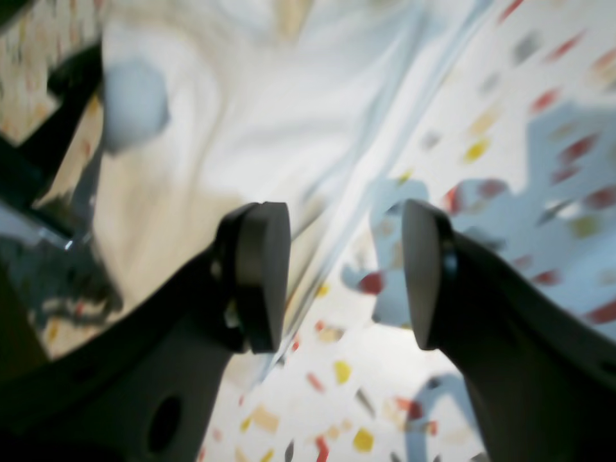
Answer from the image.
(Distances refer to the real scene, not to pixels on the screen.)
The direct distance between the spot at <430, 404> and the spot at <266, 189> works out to 15.1 cm.
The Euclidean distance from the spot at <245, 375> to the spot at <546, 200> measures 19.1 cm.
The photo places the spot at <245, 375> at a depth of 21.8 cm.
